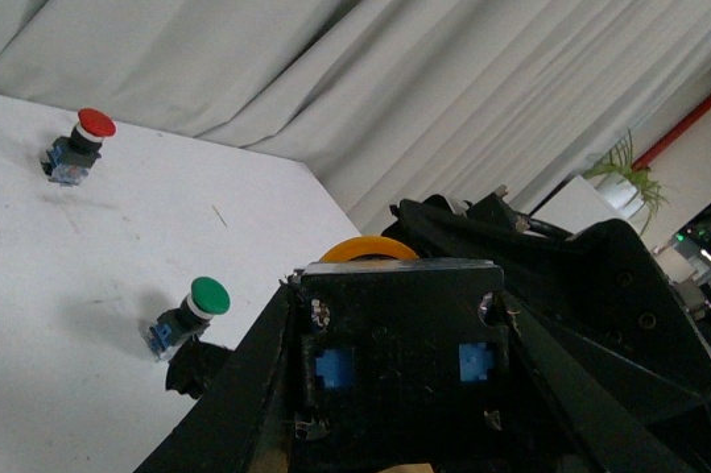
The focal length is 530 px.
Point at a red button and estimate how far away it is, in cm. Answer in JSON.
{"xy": [95, 121], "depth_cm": 51.6}
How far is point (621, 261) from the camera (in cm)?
16.4
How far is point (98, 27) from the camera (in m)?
0.544
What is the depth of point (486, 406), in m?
0.082
